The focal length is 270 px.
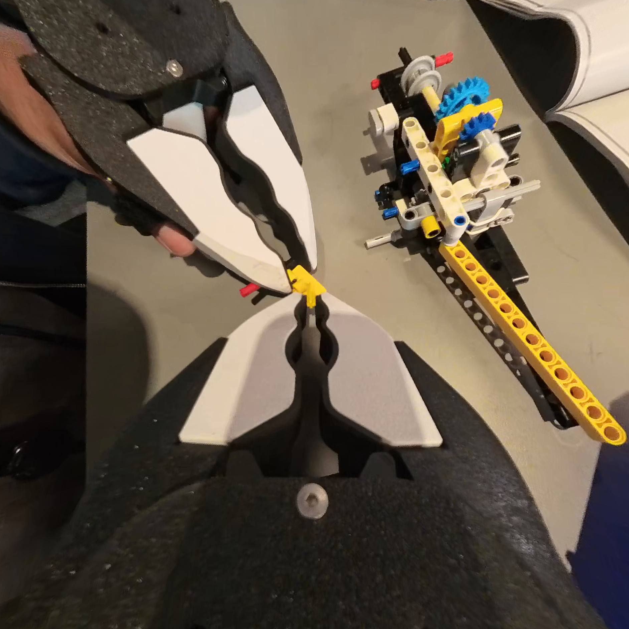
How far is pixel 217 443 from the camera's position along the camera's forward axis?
6.3 centimetres

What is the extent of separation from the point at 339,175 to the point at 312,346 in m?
0.122

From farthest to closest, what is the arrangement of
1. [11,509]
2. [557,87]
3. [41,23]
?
[557,87], [11,509], [41,23]

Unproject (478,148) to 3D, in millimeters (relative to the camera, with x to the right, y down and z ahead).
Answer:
(68, -69, 112)

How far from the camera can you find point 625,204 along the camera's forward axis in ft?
0.479

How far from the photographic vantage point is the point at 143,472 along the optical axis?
0.057m

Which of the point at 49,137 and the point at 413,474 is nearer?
the point at 413,474

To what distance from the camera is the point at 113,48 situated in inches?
3.81

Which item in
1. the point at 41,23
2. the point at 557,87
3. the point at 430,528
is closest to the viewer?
the point at 430,528

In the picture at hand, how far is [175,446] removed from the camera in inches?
2.44

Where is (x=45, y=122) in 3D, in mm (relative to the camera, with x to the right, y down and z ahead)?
(-123, -88, 121)

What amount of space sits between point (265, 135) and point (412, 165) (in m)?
0.075

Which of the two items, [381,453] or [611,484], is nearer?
[381,453]

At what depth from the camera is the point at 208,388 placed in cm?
7.6

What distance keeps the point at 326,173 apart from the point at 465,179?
98mm

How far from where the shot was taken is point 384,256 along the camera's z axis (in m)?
0.165

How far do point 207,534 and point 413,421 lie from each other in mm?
50

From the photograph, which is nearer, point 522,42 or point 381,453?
point 381,453

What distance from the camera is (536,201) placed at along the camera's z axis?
0.512ft

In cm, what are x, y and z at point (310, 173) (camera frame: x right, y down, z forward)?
(-0.4, -10.2, 19.4)

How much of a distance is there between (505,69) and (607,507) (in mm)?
260

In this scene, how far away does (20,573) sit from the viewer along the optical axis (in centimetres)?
14.7

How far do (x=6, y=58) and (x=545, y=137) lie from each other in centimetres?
27.8
